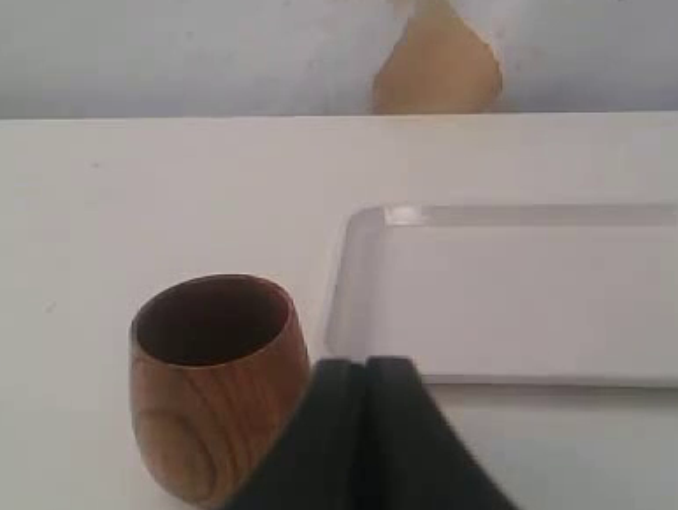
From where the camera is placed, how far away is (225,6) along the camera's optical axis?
2.408ft

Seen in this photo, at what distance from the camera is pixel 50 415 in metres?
0.430

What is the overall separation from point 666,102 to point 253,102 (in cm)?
36.6

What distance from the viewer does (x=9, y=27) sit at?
0.761m

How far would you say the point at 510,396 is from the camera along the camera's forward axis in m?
0.420

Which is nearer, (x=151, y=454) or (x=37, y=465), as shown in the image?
(x=151, y=454)

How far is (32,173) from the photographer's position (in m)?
0.671

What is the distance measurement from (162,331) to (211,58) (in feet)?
1.445

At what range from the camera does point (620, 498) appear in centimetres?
36.5

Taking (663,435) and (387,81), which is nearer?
(663,435)

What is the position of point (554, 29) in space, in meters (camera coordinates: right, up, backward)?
(0.183, 0.192, -0.720)

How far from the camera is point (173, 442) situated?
33.7 centimetres

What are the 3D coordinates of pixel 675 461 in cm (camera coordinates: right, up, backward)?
(14.4, -8.7, -38.0)

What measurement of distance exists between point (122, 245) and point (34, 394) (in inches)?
5.66

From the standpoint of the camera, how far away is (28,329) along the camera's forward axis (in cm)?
49.3

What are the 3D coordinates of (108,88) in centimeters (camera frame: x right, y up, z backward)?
(-21.1, 15.2, -78.5)

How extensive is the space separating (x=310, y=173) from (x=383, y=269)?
15.3 centimetres

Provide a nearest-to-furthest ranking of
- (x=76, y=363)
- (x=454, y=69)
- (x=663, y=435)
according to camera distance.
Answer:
1. (x=663, y=435)
2. (x=76, y=363)
3. (x=454, y=69)

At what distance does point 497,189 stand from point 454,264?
4.36 inches

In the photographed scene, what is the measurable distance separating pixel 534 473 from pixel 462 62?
44.8cm

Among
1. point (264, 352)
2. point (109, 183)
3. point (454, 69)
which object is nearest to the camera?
point (264, 352)

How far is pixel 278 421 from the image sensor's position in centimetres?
33.5

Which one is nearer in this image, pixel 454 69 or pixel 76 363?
pixel 76 363
